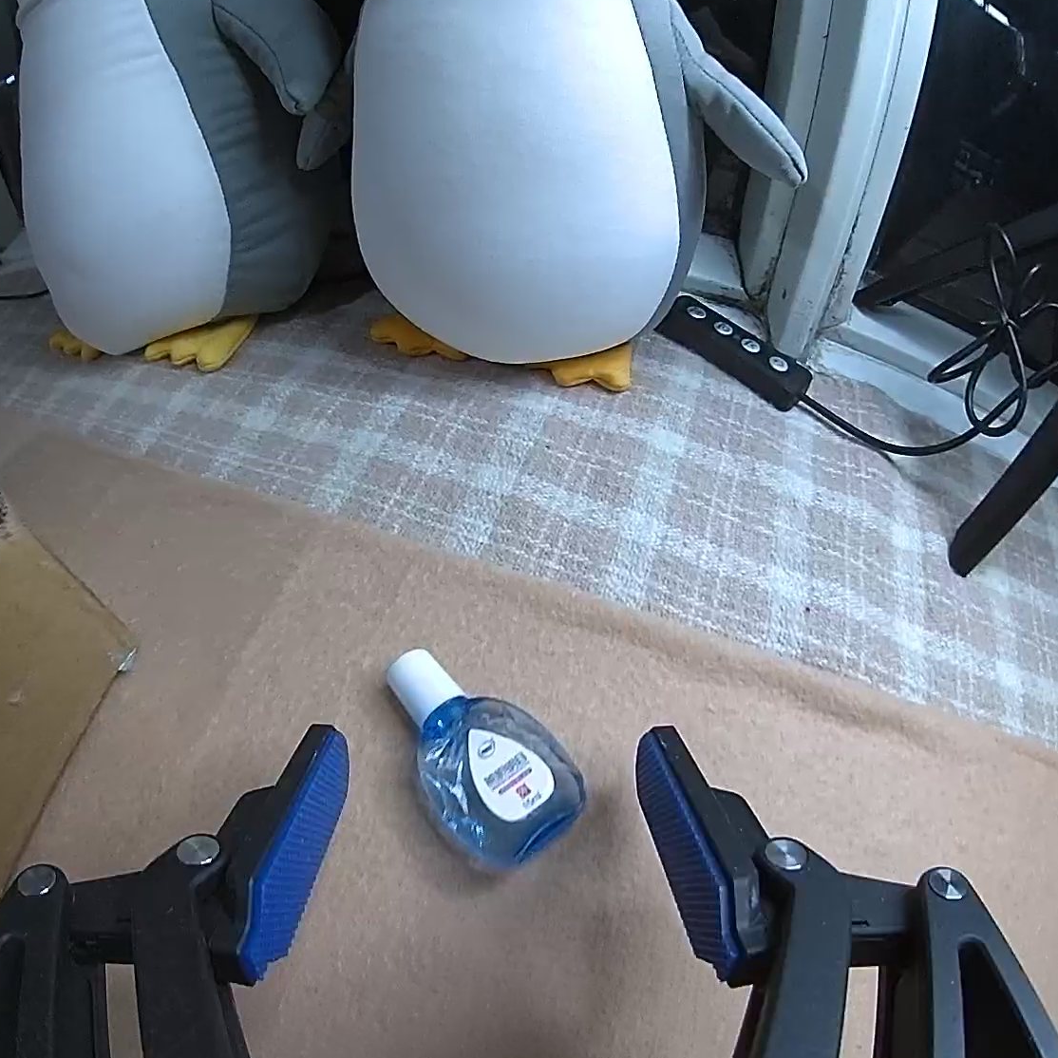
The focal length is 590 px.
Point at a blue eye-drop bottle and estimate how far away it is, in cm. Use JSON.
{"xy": [500, 784], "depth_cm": 11.9}
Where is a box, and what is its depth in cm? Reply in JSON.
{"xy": [20, 647], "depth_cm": 10.8}
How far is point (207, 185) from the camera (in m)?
0.169
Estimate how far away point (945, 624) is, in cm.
15.3
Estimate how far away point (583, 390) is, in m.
0.209
